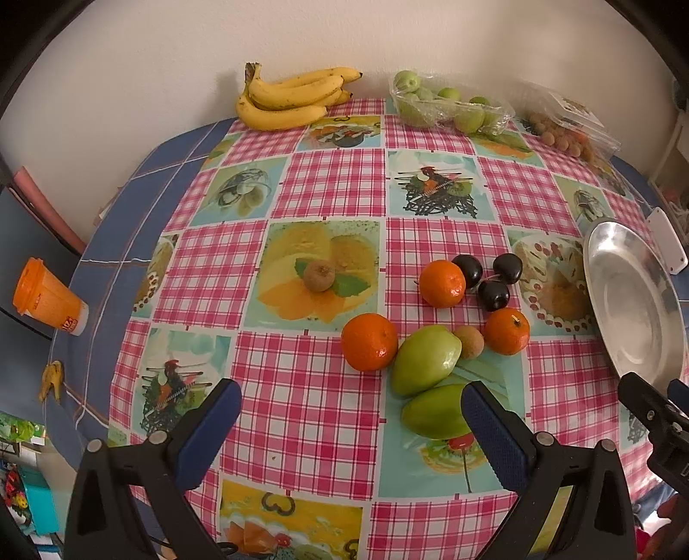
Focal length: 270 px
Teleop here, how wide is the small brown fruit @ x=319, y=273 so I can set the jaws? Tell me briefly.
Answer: 1.0 inches
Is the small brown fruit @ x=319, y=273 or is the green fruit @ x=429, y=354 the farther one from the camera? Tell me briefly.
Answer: The small brown fruit lies farther out.
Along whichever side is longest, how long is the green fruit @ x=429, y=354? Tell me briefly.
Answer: Roughly 2.1 inches at its longest.
